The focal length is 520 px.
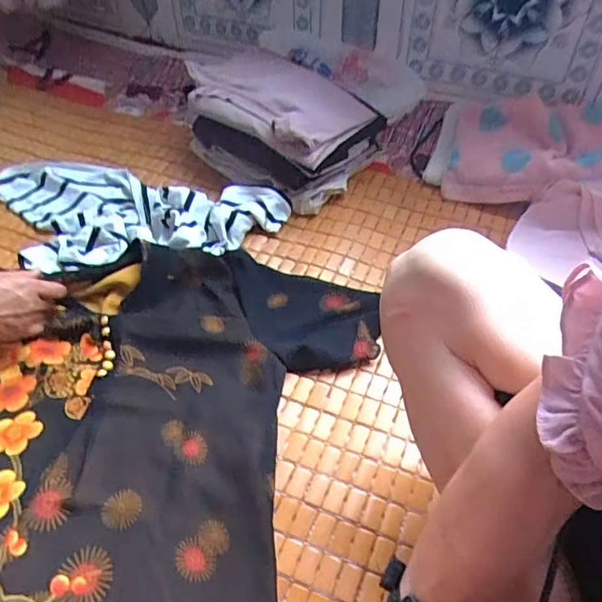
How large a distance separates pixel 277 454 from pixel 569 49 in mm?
750

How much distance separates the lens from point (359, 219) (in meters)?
0.818

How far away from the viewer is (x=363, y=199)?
84.8 cm

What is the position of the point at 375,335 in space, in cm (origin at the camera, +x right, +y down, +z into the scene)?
(9.4, 4.4, 65.9)

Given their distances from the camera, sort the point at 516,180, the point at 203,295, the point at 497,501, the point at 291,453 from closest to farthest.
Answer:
the point at 497,501
the point at 291,453
the point at 203,295
the point at 516,180

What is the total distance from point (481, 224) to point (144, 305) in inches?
20.19

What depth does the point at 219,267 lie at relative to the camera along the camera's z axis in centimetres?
73.3

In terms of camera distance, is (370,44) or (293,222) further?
(370,44)

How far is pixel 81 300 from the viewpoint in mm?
705

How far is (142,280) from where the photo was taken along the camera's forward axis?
711mm

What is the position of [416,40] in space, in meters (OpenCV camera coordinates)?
(0.200, -0.450, 0.900)

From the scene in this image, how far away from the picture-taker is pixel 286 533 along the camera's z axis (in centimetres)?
50.9

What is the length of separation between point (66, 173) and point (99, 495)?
579mm

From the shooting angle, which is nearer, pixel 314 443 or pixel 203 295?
pixel 314 443

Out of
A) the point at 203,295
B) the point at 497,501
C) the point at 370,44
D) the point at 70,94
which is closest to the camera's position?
the point at 497,501

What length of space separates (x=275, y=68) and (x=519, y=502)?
33.48 inches

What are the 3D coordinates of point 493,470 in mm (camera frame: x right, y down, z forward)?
(115, 101, 311)

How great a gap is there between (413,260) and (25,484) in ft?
1.513

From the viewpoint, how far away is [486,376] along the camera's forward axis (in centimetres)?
38.2

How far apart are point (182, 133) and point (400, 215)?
450 mm

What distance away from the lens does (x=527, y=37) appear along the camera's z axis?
82.3 cm

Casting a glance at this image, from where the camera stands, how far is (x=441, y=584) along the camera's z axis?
1.072ft

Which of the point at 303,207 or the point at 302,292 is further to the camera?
the point at 303,207
